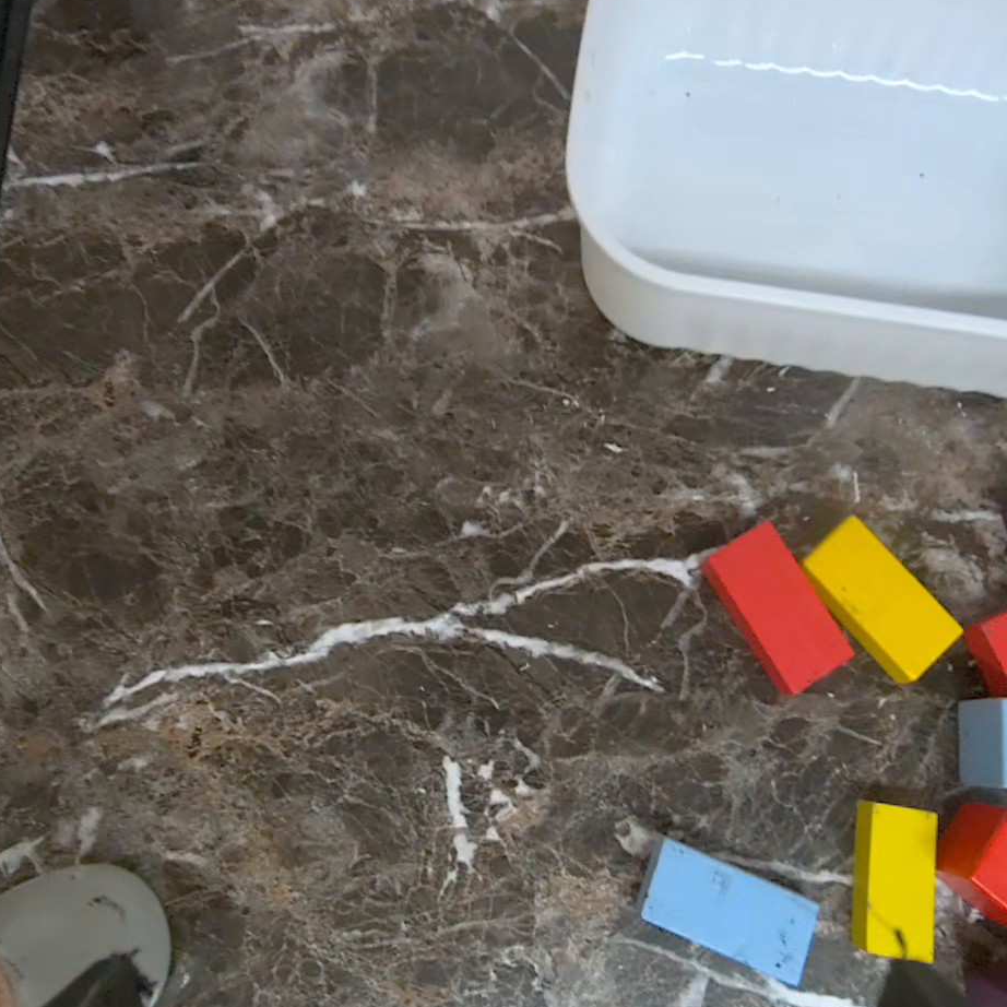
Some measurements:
Prompt: Which side of the frame should the arm head for if it wants to touch the brick near x=885, y=606: left or right?
Response: Right

Prompt: If each half of the frame held a separate inventory, which half's inventory, right or left, would be missing the light blue block near x=739, y=916?
Response: Left

